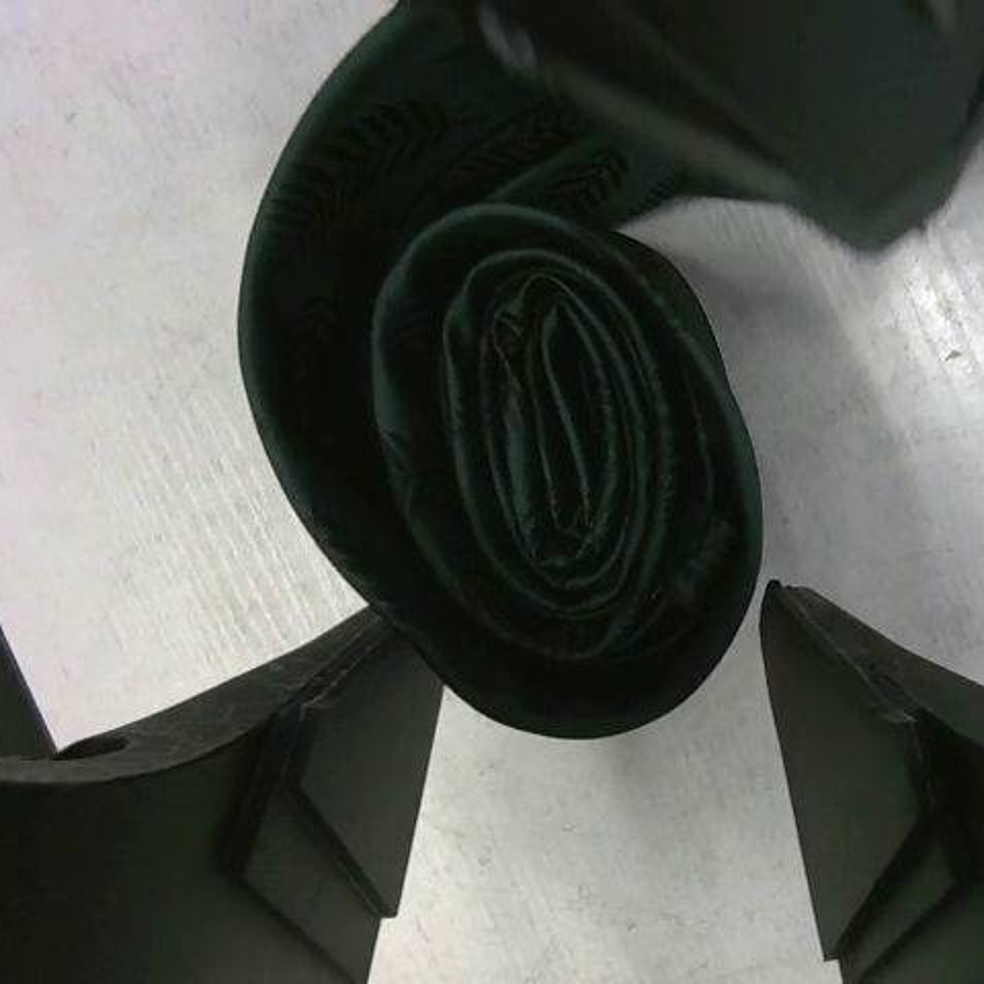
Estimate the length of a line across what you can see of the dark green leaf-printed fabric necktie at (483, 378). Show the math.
Real size ≈ 8.5 cm
Edge pixels: (253, 234), (760, 553)
Size in the image = √((760 - 253)² + (553 - 234)²) = 599 px
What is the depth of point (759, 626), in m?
0.177
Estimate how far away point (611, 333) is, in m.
0.121
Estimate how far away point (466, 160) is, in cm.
12.2
